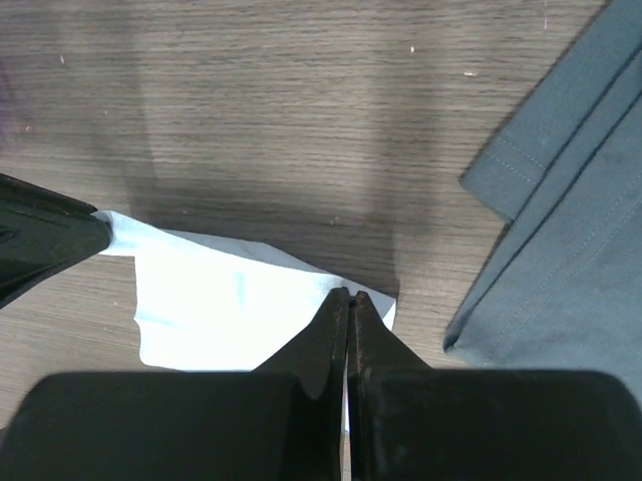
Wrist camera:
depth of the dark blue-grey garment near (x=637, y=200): 0.136 m.
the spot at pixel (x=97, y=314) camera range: 0.252 m.
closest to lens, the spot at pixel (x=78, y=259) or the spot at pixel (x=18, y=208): The spot at pixel (x=18, y=208).
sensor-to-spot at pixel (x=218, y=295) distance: 0.213 m.
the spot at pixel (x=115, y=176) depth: 0.211 m.
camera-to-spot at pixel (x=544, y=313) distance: 0.163 m.
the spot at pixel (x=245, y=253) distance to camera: 0.196 m.
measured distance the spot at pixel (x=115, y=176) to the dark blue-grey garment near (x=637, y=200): 0.216 m.
